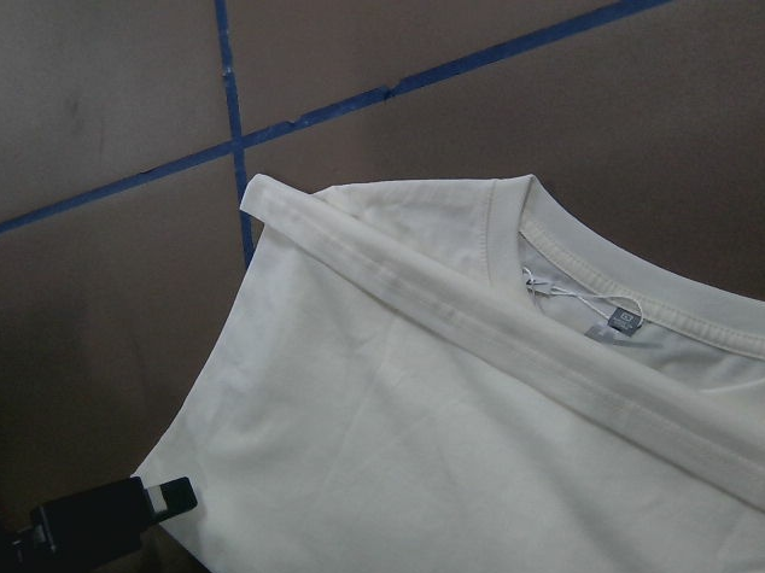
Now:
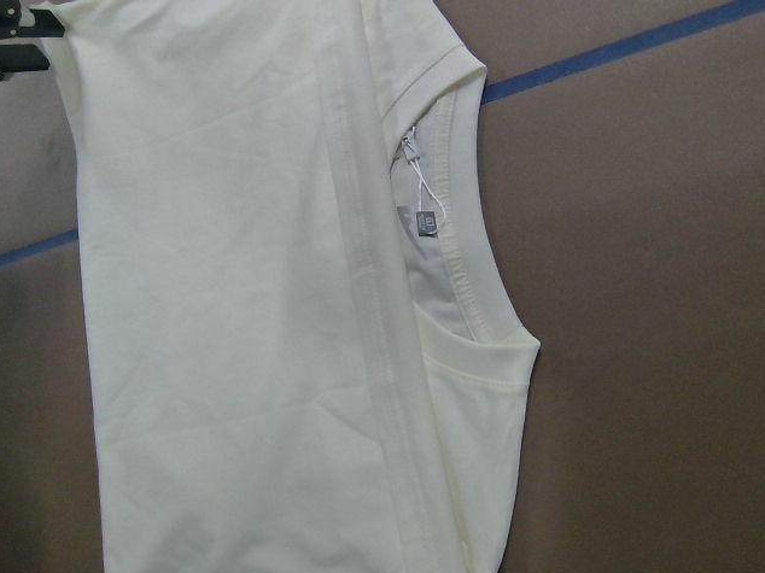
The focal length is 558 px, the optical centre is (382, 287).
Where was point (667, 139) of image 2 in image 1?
[666, 95]
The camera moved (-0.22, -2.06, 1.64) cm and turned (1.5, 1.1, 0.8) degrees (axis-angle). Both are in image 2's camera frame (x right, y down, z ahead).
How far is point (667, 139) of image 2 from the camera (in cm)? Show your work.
Match in image 1: (666, 95)
Lens distortion: small
With the camera's turn undone = (666, 95) rotated by (-1.5, -1.1, -0.8) degrees = (648, 109)
Shift in y = 109 - 139 = -30 px
Pixels from centre = 109 - 287 = -178 px
Depth = (focal length * move down - pixels from centre * move ahead) / shift = (558 * (-2.06) - (-178) * 1.64) / (-30) = (-1149.48 - (-291.92)) / (-30) = -857.56 / (-30) = 28.6 cm
